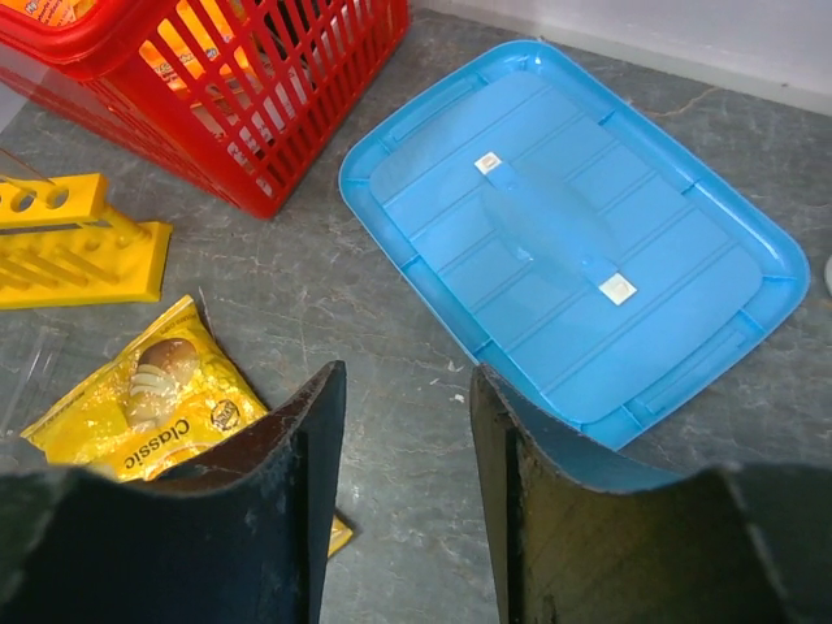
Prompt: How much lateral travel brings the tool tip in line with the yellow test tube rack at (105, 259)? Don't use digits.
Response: Left: twenty-eight centimetres.

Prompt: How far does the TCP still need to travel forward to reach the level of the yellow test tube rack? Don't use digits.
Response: Twenty-six centimetres.

